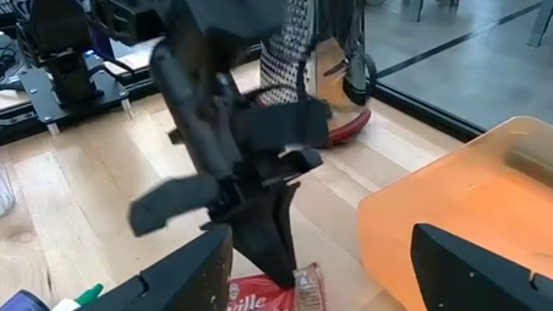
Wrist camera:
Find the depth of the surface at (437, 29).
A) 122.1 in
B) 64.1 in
A
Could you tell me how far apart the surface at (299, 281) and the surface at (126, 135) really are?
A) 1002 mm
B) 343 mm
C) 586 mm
B
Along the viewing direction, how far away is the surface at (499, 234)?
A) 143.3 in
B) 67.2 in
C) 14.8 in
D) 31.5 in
C
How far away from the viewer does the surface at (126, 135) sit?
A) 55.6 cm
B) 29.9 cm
A
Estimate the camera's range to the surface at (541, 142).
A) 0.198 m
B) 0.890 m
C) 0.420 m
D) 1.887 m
C
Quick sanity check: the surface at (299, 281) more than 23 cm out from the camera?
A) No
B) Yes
B
